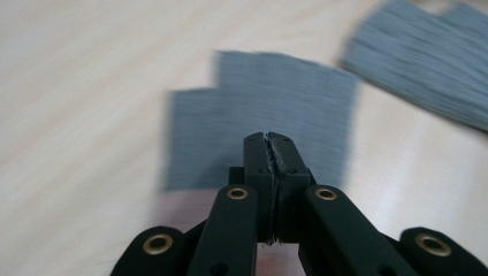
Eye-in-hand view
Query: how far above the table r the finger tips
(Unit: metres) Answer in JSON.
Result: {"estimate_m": 0.046}
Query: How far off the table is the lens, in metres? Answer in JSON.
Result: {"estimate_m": 0.152}
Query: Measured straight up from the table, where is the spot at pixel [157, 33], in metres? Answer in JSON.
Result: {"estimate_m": 0.000}
